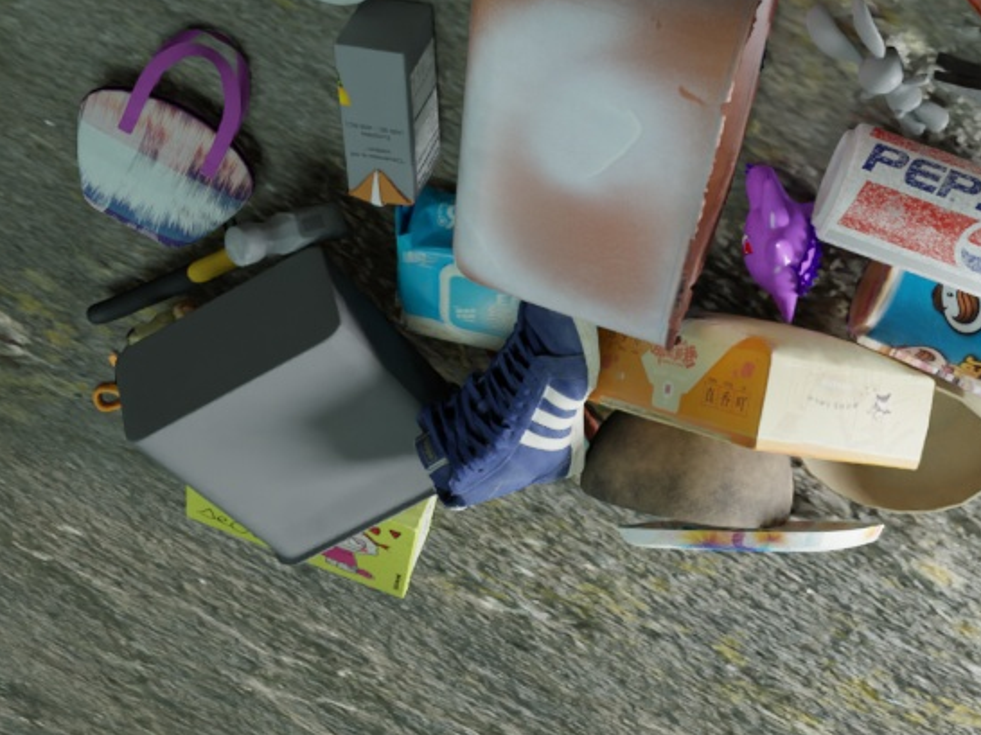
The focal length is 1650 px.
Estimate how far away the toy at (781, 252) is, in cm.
109.9
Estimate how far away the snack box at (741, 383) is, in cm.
112.4
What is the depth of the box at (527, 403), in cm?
133.4
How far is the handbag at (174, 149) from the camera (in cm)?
121.2
